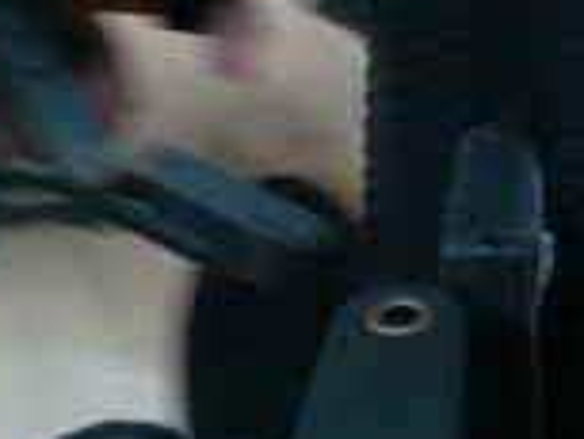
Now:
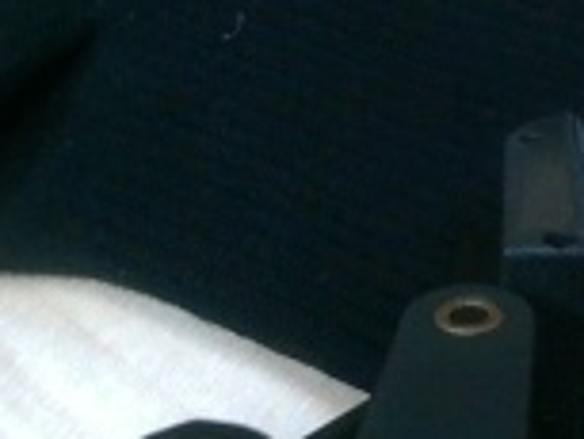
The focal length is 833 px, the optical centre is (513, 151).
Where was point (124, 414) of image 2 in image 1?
out of view
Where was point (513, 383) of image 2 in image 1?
on the gripper
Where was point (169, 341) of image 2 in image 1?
out of view
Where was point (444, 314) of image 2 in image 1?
on the gripper
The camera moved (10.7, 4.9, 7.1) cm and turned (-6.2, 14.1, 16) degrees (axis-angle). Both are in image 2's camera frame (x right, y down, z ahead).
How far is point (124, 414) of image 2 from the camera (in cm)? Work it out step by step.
In image 1: out of view, so can't triangulate
Estimated depth ≈ 11.7 cm
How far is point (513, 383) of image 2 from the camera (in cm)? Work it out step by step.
In image 1: it moves with the camera, so can't triangulate
Estimated depth ≈ 6.3 cm
